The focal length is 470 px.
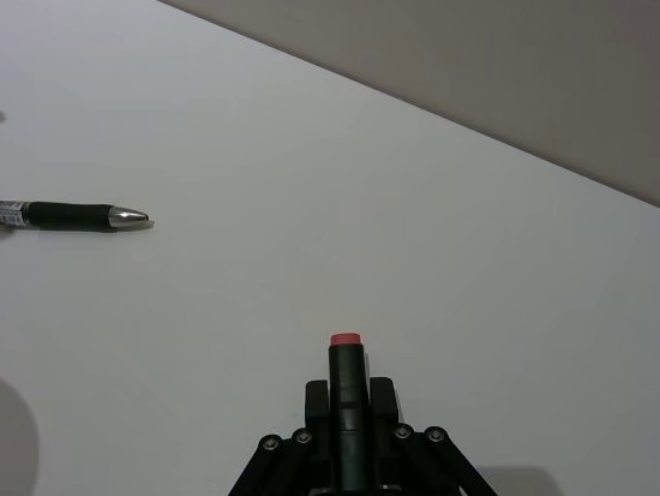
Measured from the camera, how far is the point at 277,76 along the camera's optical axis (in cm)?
29.0

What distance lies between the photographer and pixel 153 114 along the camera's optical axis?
0.913ft

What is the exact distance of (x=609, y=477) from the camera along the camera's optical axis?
167mm

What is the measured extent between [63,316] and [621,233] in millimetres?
258

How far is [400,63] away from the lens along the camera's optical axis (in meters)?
0.265

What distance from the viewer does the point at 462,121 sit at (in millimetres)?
267

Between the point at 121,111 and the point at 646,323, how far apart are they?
294 mm

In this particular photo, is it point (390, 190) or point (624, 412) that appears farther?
point (390, 190)

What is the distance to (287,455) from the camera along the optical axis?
139mm

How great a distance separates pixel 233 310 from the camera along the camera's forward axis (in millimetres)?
209

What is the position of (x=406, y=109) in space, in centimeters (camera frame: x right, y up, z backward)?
(4.3, 7.8, -26.8)

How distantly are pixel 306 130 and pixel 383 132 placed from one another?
4.3cm

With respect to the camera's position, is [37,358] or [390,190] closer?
[37,358]

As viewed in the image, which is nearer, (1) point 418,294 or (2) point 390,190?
(1) point 418,294

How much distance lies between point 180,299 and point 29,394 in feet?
0.227

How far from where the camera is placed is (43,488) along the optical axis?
6.81 inches

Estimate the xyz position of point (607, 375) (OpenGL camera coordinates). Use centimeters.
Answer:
(11.2, -5.1, -18.6)
